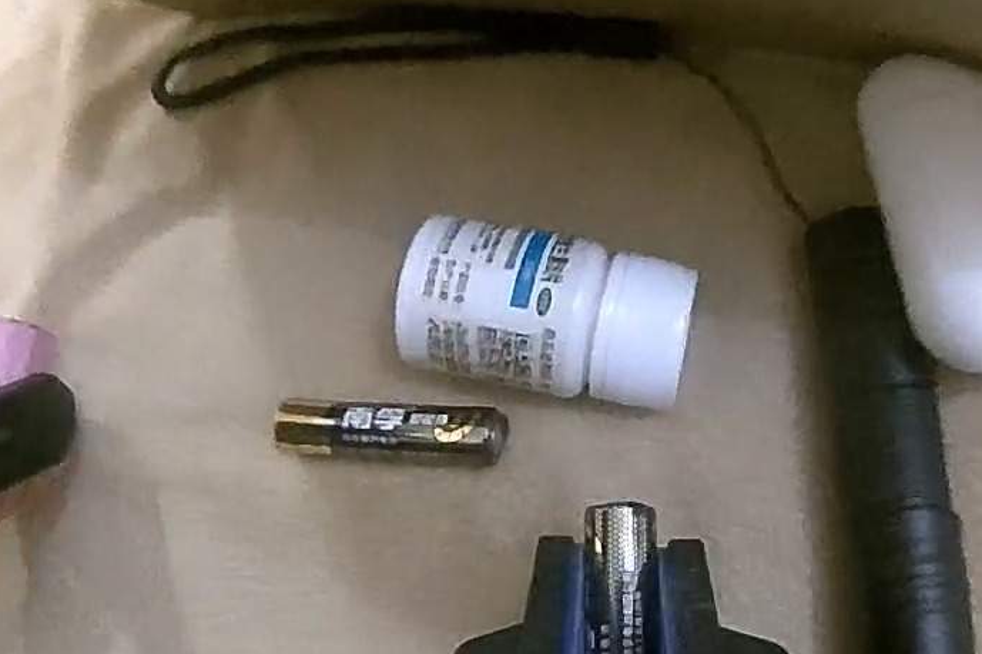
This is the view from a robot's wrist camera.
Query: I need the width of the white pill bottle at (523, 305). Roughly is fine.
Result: 0.03 m
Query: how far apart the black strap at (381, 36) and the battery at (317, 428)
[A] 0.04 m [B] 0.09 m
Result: [B]
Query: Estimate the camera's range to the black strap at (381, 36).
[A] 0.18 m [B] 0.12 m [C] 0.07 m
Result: [A]
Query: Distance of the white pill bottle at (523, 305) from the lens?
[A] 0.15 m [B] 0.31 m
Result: [A]
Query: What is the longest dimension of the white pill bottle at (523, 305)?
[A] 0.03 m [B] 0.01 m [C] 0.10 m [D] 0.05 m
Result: [D]
